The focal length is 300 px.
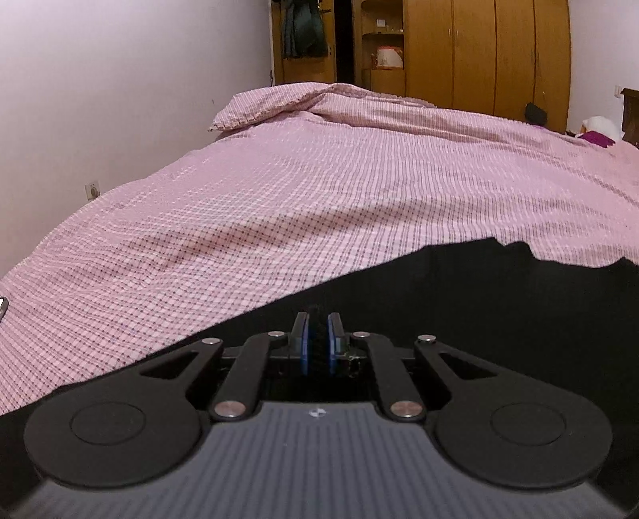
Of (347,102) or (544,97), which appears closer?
(347,102)

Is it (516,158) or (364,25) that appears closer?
(516,158)

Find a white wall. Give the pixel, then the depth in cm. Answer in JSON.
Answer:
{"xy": [100, 100], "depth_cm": 109.1}

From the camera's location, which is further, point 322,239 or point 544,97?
point 544,97

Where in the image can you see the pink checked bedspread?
(319, 191)

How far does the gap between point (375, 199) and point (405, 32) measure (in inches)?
101.59

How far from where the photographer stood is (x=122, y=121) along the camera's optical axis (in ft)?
4.204

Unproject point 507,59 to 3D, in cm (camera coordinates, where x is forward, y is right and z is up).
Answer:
(183.1, 161.7, 168.7)

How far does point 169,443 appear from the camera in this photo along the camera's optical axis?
0.045 meters

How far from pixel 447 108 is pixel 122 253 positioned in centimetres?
269.3

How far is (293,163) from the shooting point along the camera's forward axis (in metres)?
0.505

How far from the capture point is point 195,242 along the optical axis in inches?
11.22

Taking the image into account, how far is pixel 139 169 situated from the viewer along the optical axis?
4.881ft

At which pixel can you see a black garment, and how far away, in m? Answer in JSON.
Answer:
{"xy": [459, 288], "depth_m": 0.226}

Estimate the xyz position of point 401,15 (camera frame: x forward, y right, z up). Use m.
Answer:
(2.178, 0.783, 2.331)

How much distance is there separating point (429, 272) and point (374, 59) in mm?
2990

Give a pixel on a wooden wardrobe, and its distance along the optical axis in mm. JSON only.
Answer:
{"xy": [491, 52], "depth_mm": 1848}

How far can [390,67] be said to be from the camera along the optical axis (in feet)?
7.557

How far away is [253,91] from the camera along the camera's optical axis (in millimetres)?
911

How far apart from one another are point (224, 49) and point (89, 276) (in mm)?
2533

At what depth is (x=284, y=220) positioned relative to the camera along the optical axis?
306 millimetres
